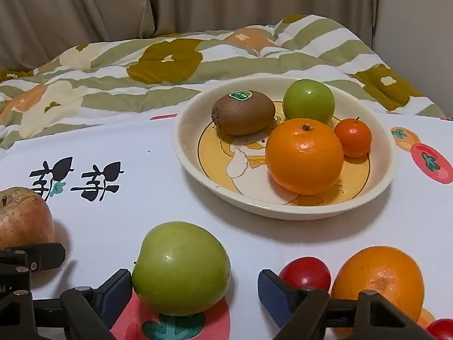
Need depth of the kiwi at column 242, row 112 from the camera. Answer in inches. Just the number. 9.3
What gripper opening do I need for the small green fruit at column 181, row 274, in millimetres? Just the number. 50
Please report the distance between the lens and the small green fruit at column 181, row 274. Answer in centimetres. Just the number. 13.7
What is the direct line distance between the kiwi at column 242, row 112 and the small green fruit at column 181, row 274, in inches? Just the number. 6.3
